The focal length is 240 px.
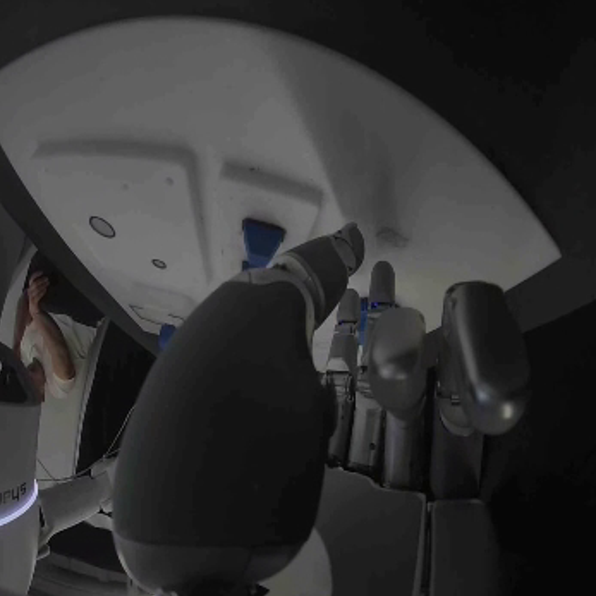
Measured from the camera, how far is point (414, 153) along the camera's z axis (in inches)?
3.48

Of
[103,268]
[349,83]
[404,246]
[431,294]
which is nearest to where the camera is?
[349,83]

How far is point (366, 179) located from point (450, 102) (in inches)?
1.90

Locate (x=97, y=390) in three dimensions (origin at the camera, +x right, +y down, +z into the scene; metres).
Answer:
(-1.393, 0.467, 1.198)

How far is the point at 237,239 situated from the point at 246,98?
0.07 m

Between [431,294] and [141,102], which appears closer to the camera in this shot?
[141,102]

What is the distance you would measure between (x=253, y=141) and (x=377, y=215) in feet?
0.23

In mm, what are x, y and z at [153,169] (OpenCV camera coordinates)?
(-71, -53, 98)

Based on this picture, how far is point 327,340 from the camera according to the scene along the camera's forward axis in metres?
0.29

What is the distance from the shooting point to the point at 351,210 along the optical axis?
0.12m

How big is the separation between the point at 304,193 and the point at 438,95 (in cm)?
7.1

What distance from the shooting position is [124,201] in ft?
0.38

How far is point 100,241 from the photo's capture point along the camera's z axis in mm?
148

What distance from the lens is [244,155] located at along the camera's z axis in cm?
10.2

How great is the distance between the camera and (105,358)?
4.039 ft

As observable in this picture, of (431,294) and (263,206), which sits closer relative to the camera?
(263,206)

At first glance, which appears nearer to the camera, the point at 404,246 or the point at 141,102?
the point at 141,102

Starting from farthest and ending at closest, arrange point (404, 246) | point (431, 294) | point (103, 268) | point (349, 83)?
point (103, 268), point (431, 294), point (404, 246), point (349, 83)

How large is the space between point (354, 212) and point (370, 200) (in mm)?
11

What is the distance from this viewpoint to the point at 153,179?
0.339 feet

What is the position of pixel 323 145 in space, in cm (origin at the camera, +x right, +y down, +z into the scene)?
(1.1, -5.4, 9.4)

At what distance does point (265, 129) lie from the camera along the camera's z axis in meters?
0.09

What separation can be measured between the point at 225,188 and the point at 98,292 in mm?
307
